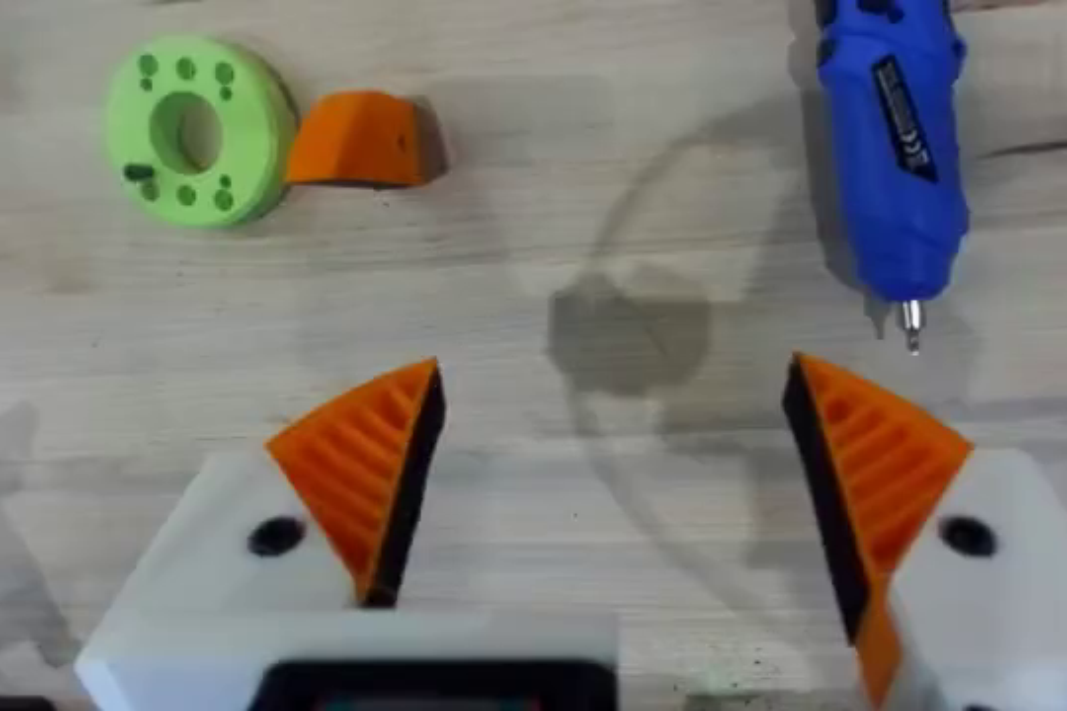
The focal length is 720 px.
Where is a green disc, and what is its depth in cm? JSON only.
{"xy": [188, 76], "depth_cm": 33.8}
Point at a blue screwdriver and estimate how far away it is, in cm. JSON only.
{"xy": [892, 42], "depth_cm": 27.2}
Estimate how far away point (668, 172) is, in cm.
33.1
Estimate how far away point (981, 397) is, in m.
0.330
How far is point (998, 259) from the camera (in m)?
0.318
